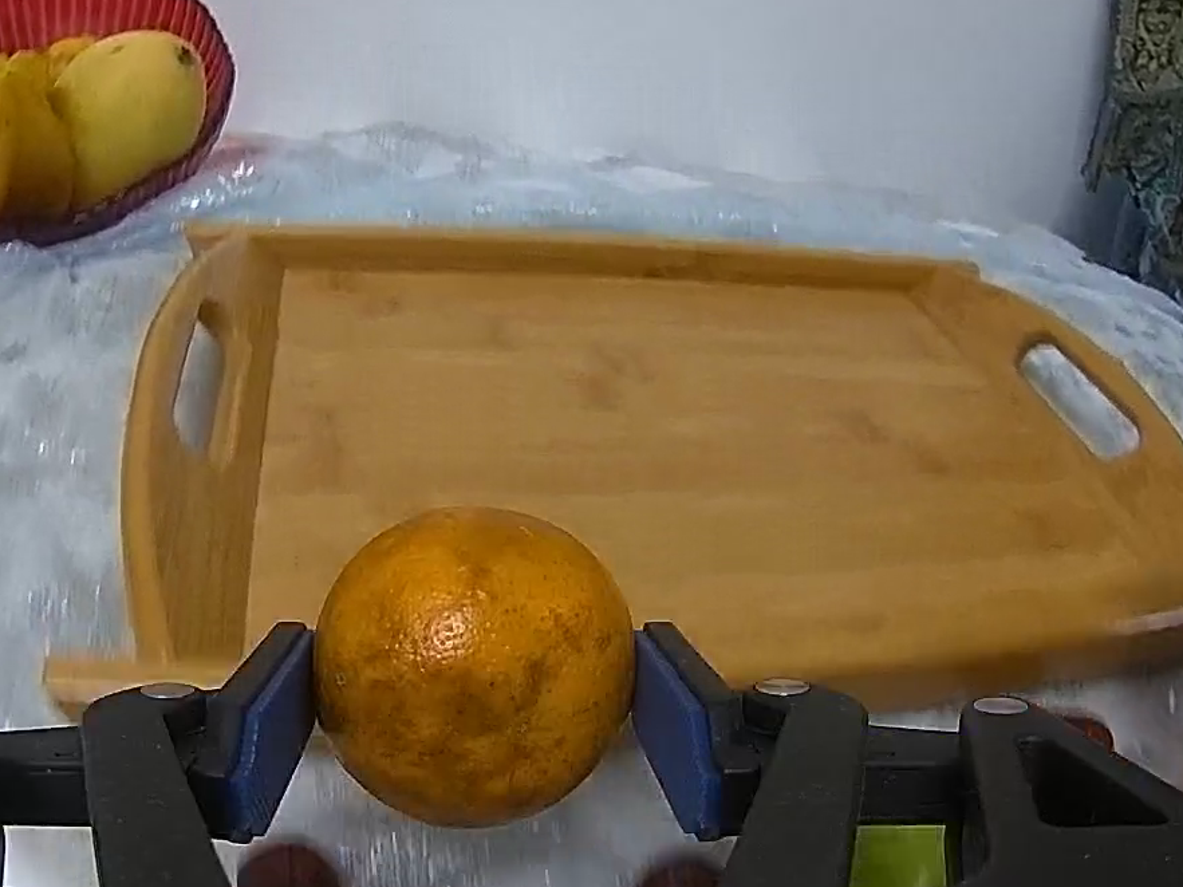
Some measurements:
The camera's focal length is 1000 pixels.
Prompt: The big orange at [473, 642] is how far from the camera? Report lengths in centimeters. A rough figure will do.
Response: 13 centimeters

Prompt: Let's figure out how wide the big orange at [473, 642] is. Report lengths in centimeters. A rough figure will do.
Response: 4 centimeters

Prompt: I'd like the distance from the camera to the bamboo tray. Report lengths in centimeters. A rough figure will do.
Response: 33 centimeters

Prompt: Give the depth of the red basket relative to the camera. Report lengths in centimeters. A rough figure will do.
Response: 54 centimeters

